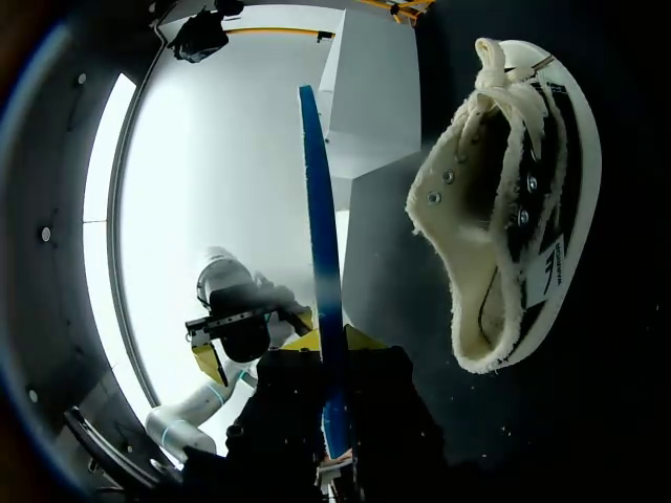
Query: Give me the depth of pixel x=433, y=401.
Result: 21.1 cm
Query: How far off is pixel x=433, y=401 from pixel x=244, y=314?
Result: 26.0 cm
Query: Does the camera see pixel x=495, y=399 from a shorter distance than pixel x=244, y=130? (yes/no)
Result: yes
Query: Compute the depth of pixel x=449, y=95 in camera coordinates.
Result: 21.2 cm
